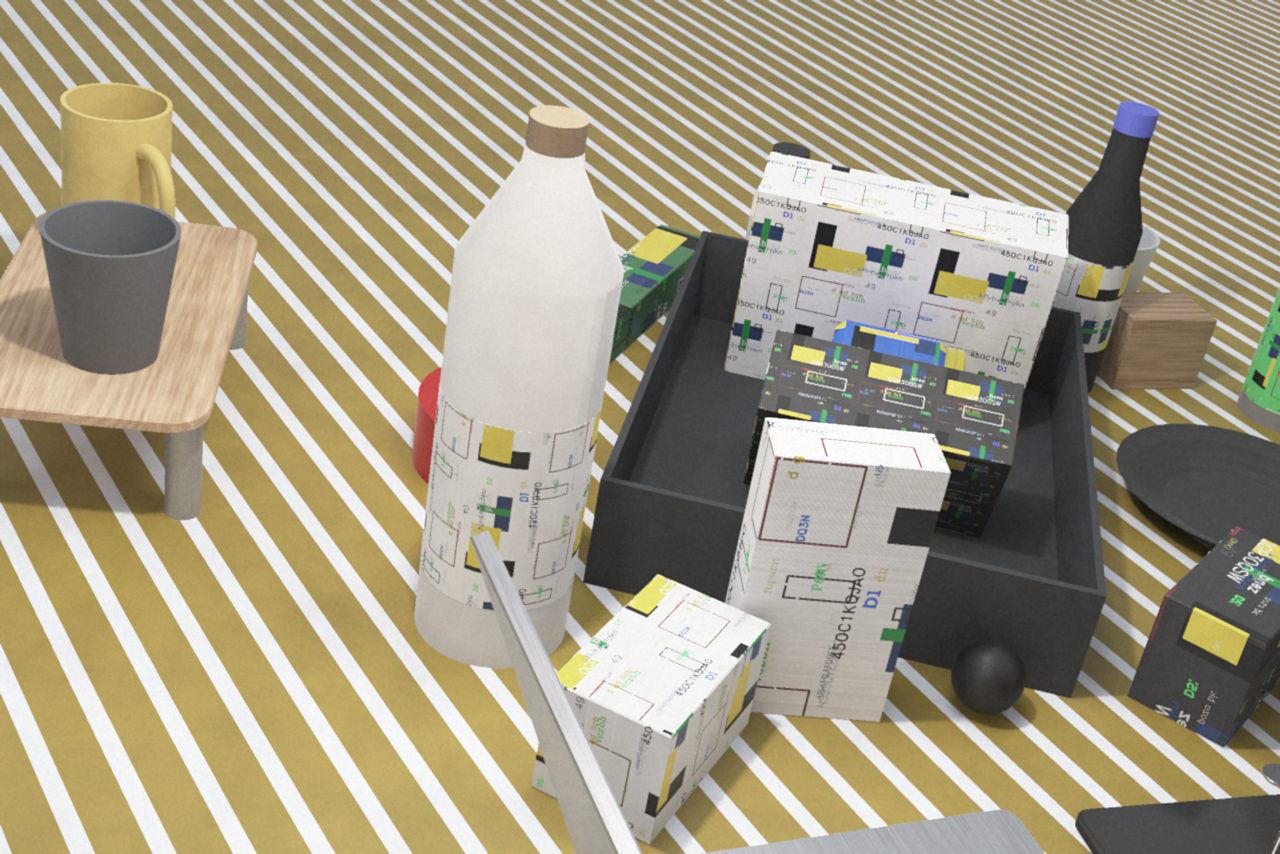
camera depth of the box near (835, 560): 0.93m
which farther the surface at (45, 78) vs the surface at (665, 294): the surface at (45, 78)
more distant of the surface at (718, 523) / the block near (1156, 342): the block near (1156, 342)
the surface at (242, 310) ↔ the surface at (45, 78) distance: 0.55m
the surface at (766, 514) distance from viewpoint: 0.91m
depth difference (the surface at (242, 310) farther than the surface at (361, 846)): 0.39m
